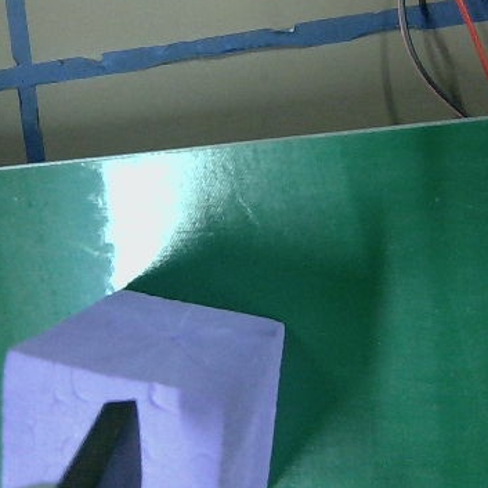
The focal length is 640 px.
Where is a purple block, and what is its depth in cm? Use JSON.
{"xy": [149, 407], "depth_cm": 16.0}
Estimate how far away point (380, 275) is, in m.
0.192
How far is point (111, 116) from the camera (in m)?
0.289
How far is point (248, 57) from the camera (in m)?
0.269
